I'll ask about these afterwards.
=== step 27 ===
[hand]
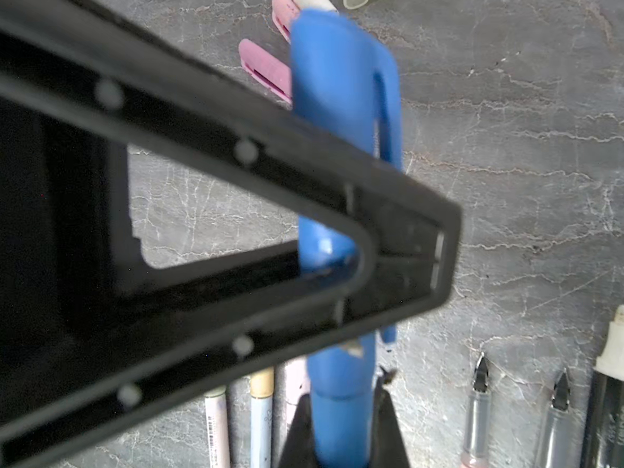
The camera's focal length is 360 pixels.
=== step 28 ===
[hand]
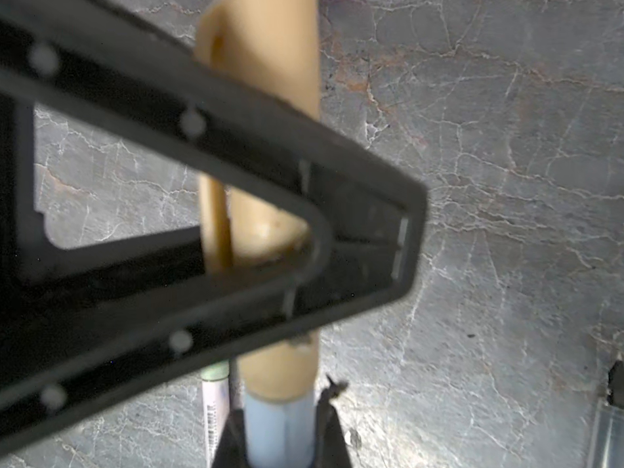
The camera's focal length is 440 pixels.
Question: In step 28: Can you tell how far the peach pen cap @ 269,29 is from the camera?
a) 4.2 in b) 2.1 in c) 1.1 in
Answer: b) 2.1 in

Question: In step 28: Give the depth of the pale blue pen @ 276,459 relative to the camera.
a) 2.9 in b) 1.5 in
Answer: a) 2.9 in

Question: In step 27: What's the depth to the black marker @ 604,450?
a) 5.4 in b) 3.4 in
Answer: a) 5.4 in

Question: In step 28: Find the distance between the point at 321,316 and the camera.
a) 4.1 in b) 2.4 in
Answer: b) 2.4 in

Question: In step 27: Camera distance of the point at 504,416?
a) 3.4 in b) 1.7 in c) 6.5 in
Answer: c) 6.5 in

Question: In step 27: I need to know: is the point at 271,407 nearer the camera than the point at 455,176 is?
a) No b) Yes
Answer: a) No

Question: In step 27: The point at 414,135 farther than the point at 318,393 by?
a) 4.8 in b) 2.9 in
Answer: a) 4.8 in

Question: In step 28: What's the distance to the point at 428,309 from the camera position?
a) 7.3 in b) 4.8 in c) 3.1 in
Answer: a) 7.3 in

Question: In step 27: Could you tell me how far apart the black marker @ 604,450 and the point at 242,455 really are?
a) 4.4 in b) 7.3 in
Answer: b) 7.3 in

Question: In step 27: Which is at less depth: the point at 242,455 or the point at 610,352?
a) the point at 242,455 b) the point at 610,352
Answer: b) the point at 610,352

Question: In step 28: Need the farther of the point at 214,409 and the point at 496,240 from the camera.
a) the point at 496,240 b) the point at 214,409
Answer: b) the point at 214,409

